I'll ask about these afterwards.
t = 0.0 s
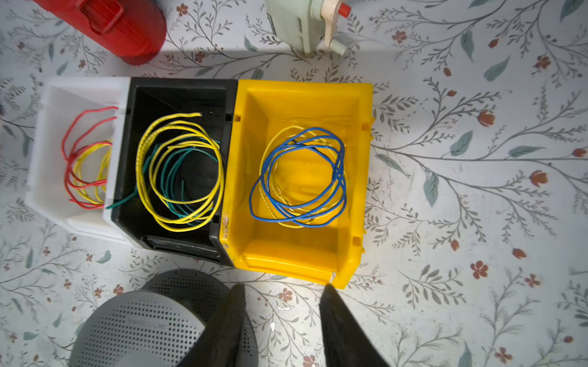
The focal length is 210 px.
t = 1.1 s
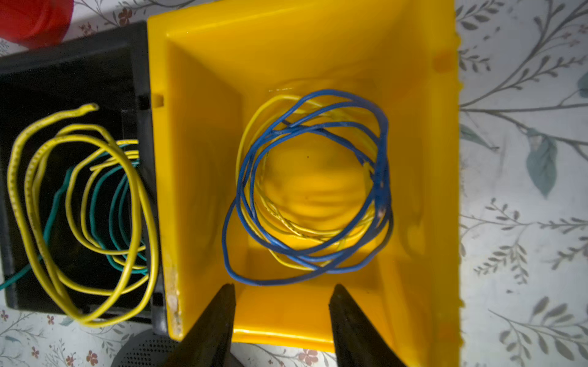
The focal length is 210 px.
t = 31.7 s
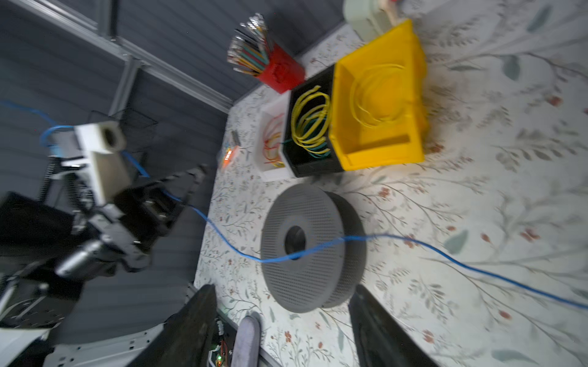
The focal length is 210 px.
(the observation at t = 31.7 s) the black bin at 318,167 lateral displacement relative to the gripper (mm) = right: 71
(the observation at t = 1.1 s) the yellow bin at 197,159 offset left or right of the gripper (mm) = left: 43
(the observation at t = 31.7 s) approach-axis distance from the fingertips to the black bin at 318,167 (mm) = 303
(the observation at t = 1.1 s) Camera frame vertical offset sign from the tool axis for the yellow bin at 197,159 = up
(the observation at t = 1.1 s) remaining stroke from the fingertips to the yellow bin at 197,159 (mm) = 39
